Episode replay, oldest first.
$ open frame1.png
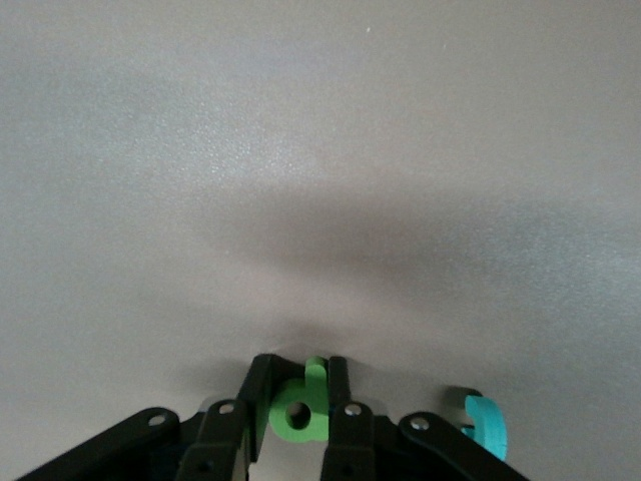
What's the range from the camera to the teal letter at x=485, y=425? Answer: 14.0 centimetres
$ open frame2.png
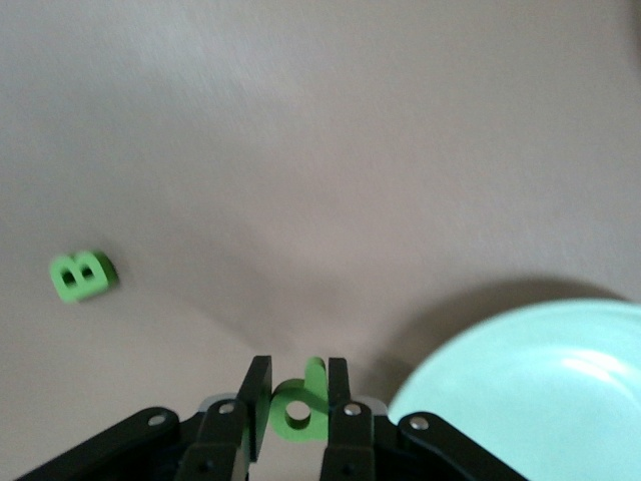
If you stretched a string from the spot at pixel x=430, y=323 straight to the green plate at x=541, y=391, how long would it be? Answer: 6.9 centimetres
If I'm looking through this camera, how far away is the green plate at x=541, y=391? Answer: 20.6 centimetres
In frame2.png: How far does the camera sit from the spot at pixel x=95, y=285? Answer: 20.9 centimetres
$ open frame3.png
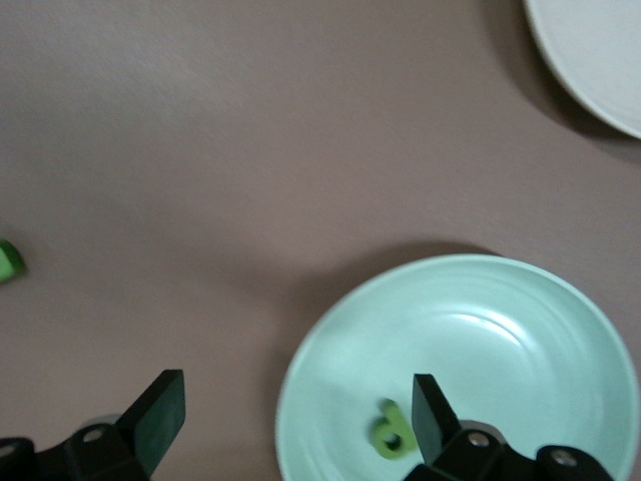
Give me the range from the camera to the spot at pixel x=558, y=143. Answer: 22.0 centimetres
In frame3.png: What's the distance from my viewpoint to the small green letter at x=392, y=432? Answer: 22.8 centimetres
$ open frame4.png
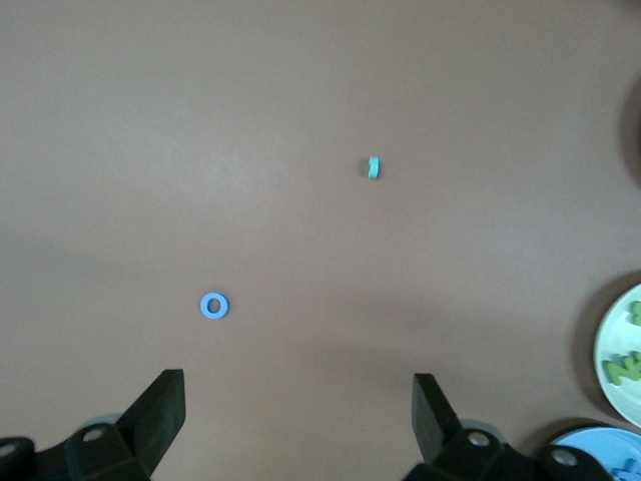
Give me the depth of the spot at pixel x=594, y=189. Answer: 46.1 centimetres
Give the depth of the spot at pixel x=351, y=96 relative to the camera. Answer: 45.4 centimetres
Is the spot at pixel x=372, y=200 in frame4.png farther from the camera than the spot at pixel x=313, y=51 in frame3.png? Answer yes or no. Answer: yes
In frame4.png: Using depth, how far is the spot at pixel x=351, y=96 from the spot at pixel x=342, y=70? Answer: 3.2 centimetres
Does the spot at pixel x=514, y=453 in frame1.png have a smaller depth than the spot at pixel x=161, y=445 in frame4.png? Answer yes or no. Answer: no
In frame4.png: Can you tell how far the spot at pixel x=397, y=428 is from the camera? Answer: 47.8 centimetres
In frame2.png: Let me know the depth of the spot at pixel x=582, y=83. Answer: 18.8 centimetres
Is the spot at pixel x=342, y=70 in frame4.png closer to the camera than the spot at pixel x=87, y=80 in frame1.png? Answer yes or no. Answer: no
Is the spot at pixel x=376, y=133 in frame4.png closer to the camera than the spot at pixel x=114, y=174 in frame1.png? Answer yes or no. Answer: no
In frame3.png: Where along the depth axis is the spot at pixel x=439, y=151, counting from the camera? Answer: 21.9 centimetres
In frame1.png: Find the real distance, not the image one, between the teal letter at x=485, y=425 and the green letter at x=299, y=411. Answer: 7.0 centimetres
